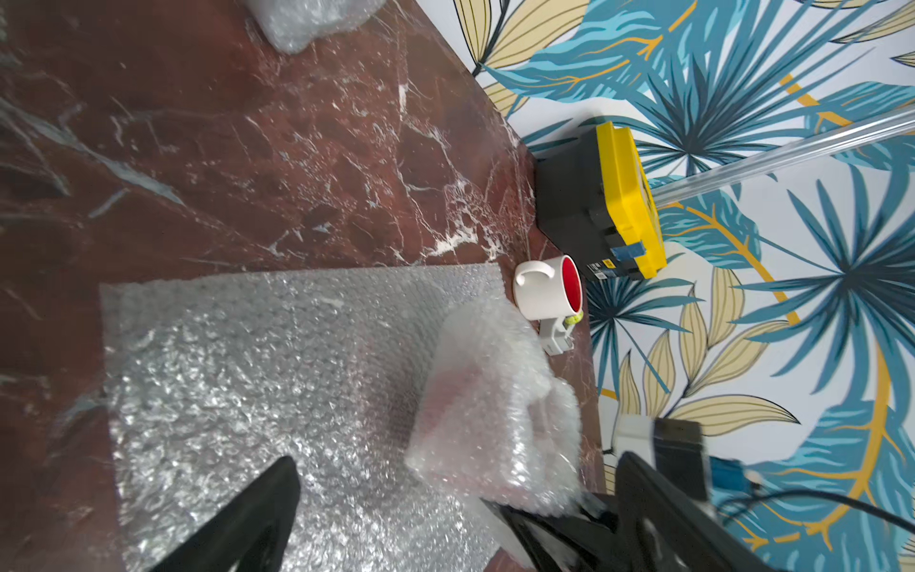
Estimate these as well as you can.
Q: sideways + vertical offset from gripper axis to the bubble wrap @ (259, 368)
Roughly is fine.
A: 5 in left and 2 in down.
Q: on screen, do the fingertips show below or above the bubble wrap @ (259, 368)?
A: Below.
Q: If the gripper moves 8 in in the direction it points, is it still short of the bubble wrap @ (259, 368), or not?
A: No.
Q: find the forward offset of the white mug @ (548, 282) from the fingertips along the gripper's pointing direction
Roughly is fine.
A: 14 in.
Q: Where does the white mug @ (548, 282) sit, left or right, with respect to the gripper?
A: Right.
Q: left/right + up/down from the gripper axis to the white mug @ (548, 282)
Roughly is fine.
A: 5 in right and 5 in down.
